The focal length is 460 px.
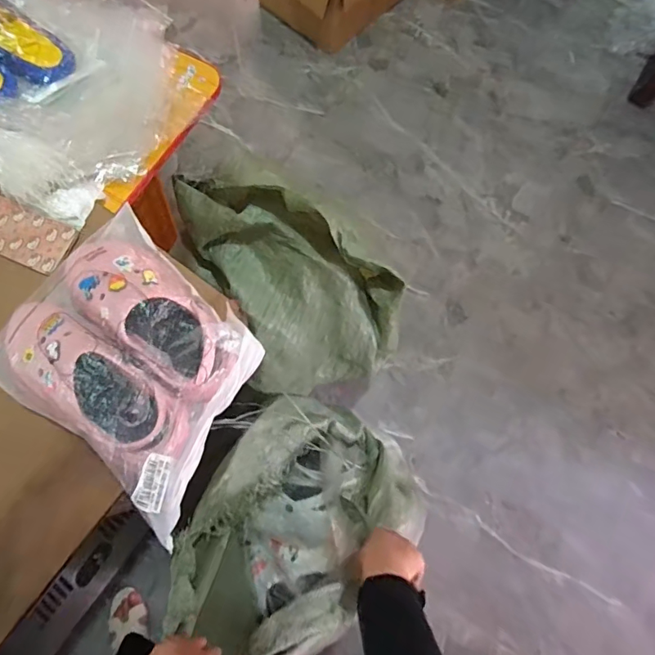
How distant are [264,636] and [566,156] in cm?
159.5

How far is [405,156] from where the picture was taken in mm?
1479

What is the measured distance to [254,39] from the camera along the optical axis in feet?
5.134

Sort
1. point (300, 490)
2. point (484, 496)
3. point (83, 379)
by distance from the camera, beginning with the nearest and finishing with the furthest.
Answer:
point (83, 379)
point (300, 490)
point (484, 496)

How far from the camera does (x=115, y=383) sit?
48.3cm

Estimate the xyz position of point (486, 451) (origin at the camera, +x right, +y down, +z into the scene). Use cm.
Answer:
(38.5, 30.3, 122.5)

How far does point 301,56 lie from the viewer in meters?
1.550

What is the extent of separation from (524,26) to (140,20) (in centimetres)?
154.4

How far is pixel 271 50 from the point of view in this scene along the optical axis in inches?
60.95

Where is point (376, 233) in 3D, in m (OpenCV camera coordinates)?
(0.139, -0.290, 1.415)

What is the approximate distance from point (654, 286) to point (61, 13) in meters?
1.617

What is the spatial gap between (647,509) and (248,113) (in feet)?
5.125

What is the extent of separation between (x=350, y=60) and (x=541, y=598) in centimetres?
164.5

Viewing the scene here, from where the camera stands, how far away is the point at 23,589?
50.2 centimetres

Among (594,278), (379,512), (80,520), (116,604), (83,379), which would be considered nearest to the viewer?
(83,379)

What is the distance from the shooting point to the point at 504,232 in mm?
1430

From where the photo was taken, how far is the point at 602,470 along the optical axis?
1313mm

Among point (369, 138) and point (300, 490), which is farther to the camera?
point (369, 138)

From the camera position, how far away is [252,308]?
0.811m

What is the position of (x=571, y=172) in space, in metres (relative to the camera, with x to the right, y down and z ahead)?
(0.755, -0.495, 1.533)

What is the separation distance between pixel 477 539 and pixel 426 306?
609 mm

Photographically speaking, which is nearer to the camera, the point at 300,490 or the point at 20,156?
the point at 20,156
